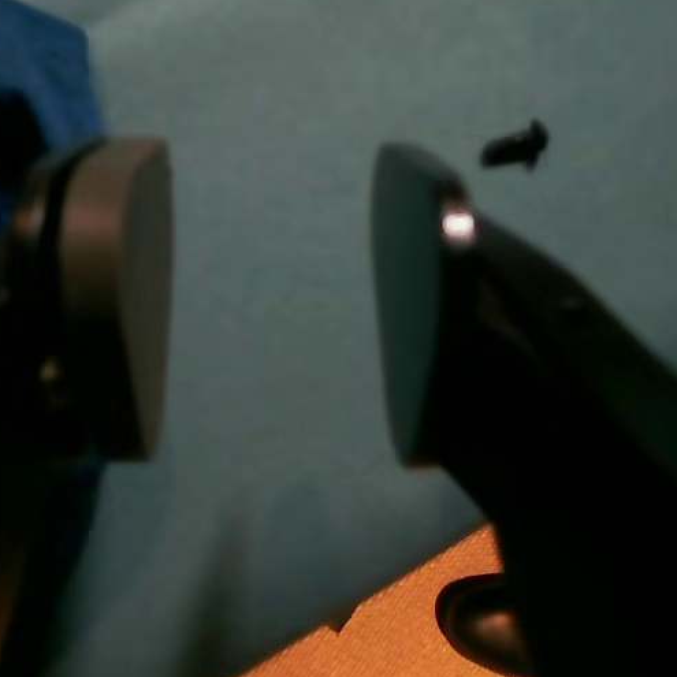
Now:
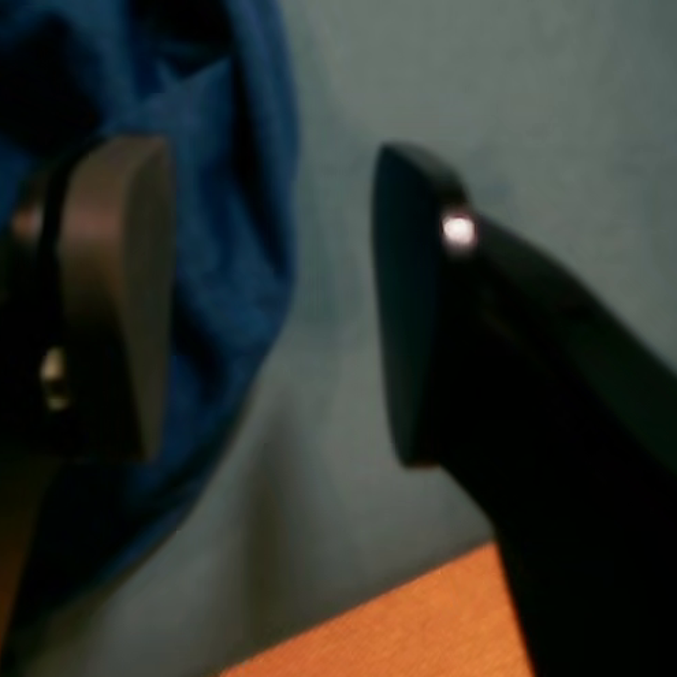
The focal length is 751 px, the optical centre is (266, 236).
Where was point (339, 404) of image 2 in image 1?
[173, 516]
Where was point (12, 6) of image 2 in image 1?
out of view
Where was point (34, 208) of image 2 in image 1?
on the gripper
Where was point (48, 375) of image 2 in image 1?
on the gripper
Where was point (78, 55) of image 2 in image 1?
out of view
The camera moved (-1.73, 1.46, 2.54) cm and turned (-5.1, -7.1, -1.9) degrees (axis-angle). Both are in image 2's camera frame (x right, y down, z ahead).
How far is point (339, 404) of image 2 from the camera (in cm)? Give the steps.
In image 1: (173, 516)
Lens distortion: small
Corrected for the turn = (173, 516) rotated by (5.1, 7.1, 1.9) degrees = (260, 439)
Disparity in x = 260 − 339 = -79 px
Pixels from centre = 260 − 266 = -6 px
Depth = (focal length × move right − pixels from centre × move ahead) / disparity = (751 × (-1.73) − (-6) × 2.54) / (-79) = (-1299.23 − (-15.24)) / (-79) = -1283.99 / (-79) = 16.3 cm
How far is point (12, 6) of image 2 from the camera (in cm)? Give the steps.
In image 1: out of view, so can't triangulate
Depth ≈ 15.9 cm
